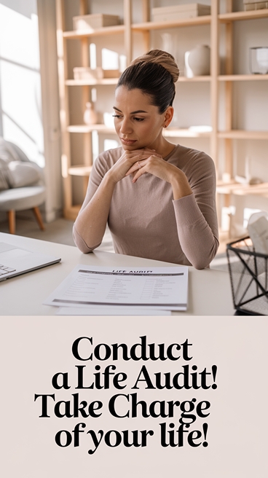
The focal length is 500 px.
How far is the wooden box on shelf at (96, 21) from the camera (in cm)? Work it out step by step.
Edges: (73, 24), (120, 18)
Actual size ~ 39.7 cm
Size in pixels = sqrt((120 - 73)**2 + (24 - 18)**2) = 47 px
Distance from the camera = focal length * actual size / size in pixels = 500 * 39.7 / 47 = 422.3 cm
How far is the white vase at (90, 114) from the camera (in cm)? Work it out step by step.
Edges: (89, 101), (89, 125)
Actual size ~ 20.8 cm
Size in pixels = 125 - 101 = 24 px
Distance from the camera = focal length * actual size / size in pixels = 500 * 20.8 / 24 = 433.3 cm
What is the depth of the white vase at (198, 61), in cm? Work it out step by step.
Edges: (199, 44), (198, 76)
Actual size ~ 22.9 cm
Size in pixels = sqrt((199 - 198)**2 + (76 - 44)**2) = 32 px
Distance from the camera = focal length * actual size / size in pixels = 500 * 22.9 / 32 = 357.8 cm
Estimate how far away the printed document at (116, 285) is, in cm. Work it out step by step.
Edges: (51, 293), (188, 295)
Actual size ~ 30.6 cm
Size in pixels = sqrt((188 - 51)**2 + (295 - 293)**2) = 137 px
Distance from the camera = focal length * actual size / size in pixels = 500 * 30.6 / 137 = 111.7 cm
